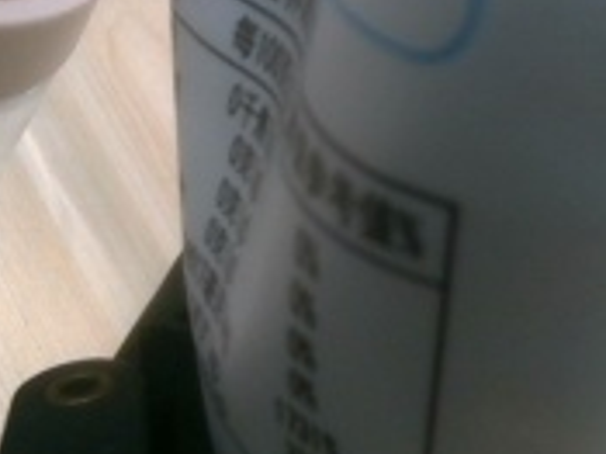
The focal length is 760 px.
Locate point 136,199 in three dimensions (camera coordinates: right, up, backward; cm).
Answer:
(-4.8, 0.8, -22.9)

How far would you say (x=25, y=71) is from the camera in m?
0.11

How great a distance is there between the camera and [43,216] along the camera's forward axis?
0.671ft

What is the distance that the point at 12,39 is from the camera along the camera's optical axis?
99mm

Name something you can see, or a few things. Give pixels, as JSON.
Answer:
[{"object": "carton", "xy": [545, 133]}]

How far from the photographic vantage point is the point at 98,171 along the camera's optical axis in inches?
8.94

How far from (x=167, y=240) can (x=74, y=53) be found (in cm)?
7.7

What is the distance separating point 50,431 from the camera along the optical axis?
0.236 ft

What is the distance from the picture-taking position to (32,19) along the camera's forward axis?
0.10 metres

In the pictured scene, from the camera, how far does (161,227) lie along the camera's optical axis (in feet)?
0.74

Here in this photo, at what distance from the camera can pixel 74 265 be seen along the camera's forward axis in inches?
7.91

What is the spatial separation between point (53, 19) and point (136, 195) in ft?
0.42

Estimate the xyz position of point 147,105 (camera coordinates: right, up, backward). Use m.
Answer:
(-0.052, 0.041, -0.260)
